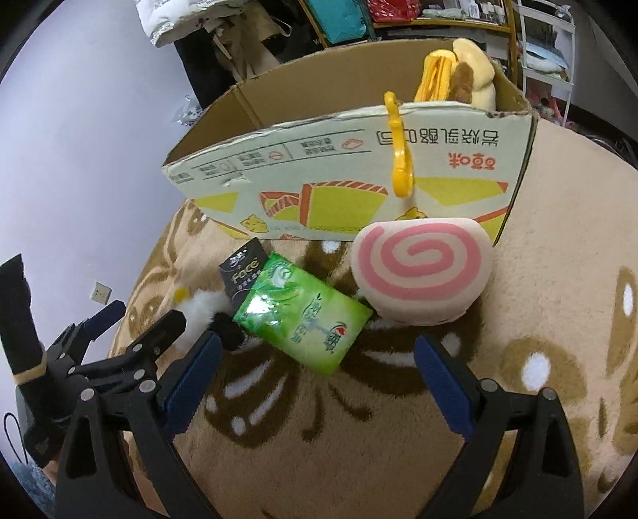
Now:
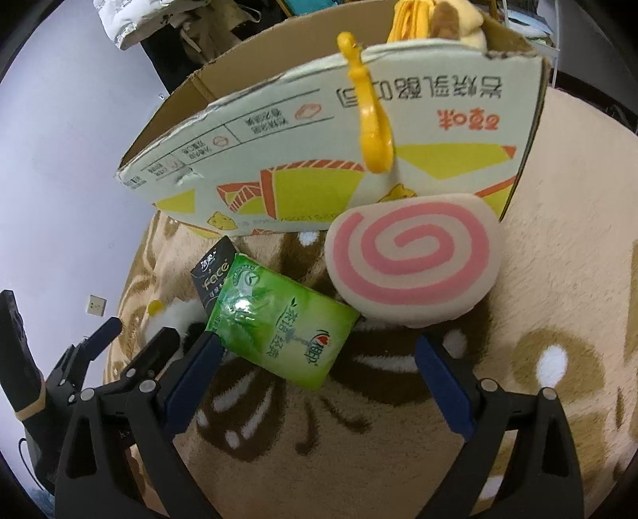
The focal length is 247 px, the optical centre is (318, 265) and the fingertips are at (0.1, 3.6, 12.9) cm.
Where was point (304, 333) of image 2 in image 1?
[326, 323]
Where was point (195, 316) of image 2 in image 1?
[220, 306]
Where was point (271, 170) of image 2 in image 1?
[312, 185]
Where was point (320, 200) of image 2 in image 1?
[348, 214]
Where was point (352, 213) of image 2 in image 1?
[375, 226]
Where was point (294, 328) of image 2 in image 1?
[317, 318]
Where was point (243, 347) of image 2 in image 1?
[270, 332]
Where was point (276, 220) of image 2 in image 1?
[305, 228]
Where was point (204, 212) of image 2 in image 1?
[241, 214]
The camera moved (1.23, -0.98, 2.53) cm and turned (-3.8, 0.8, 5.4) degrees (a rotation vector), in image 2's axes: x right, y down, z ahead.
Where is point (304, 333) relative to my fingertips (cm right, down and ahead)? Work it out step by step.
Match in image 1: (326, 323)
Lens distortion: small
Corrected for the turn = (326, 323) rotated by (3.8, -0.8, -5.4) degrees = (327, 305)
Disparity in y = 305 - 333 = -28 px
Pixels from centre = 305 - 265 = 40 px
Depth = (focal length * move down - pixels from centre * move ahead) / disparity = (247 * (-0.98) - 40 * 2.53) / (-28) = (-242.06 - 101.2) / (-28) = -343.26 / (-28) = 12.3 cm
Right of the camera = (x - centre x) * depth / focal length = (304 - 318) * 12.3 / 247 = -0.7 cm
Down from the camera = (y - centre y) * depth / focal length = (333 - 265) * 12.3 / 247 = 3.4 cm
From the fingertips = (right, down, depth) - fingertips = (-0.7, 3.4, 12.3) - (0.1, 3.6, 12.9) = (-0.8, -0.2, -0.6) cm
Is that point where the fingertips would close? yes
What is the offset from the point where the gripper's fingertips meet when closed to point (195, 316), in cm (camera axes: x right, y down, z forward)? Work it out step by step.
Match in image 1: (220, 306)
Lens distortion: too large to triangulate
Depth ~ 16.1 cm
Right of the camera ~ -8.9 cm
Down from the camera ~ 3.7 cm
From the fingertips = (right, down, depth) - fingertips = (-8.9, 3.7, 16.1) - (0.1, 3.6, 12.9) = (-9.0, 0.1, 3.2) cm
Is that point where the fingertips would close? no
